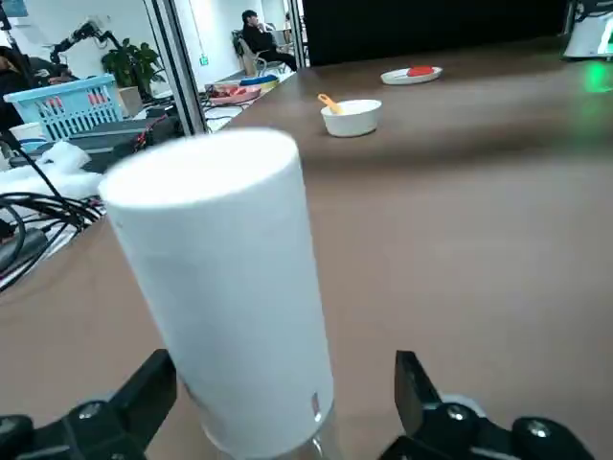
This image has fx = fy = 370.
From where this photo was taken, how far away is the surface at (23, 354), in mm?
The depth is 318mm.
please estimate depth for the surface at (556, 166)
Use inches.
18.7in.
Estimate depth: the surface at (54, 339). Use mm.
Approximately 328mm.
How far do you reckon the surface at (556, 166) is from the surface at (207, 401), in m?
Estimated: 0.518m.
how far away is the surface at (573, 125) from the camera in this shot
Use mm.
It's about 596mm away.
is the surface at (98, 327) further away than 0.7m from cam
Nope
